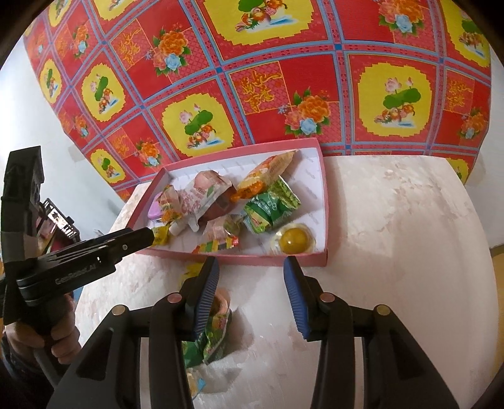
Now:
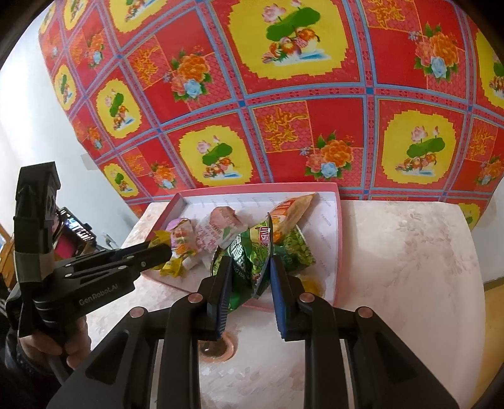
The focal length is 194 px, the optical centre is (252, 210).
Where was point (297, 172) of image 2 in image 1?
[277, 131]
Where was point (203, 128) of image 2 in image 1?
[184, 98]
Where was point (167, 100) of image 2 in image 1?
[149, 77]
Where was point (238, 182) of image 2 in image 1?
[220, 148]
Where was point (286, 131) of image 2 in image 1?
[263, 91]
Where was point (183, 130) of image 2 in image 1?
[165, 102]
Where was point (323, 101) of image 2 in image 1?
[295, 60]
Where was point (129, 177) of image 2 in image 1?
[116, 161]
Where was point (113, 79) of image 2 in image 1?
[98, 64]
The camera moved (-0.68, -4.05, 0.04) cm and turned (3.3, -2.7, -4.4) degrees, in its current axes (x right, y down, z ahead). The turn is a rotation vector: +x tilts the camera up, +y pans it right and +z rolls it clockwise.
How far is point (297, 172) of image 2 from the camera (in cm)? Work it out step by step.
Same point in image 1: (277, 131)
Lens distortion: too large to triangulate
Depth by eye ≈ 26.1 cm
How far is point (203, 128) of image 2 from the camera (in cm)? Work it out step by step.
Same point in image 1: (184, 98)
Lens distortion: too large to triangulate
Depth by eye ≈ 24.6 cm
